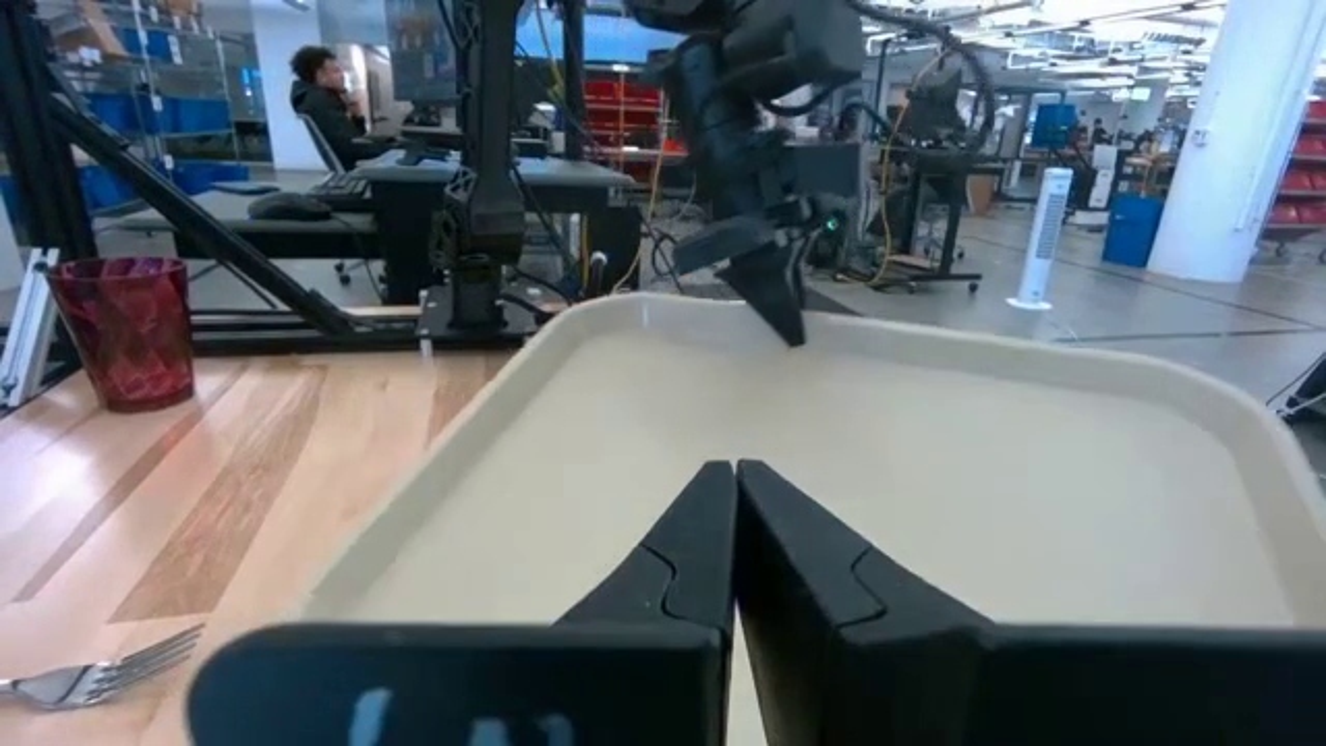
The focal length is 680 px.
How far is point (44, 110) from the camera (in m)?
0.571
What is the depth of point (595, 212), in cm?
111.3
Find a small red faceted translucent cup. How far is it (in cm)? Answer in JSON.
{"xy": [121, 297], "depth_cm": 52.4}
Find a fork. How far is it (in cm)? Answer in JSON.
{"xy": [71, 686], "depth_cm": 29.9}
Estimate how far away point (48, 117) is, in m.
0.576
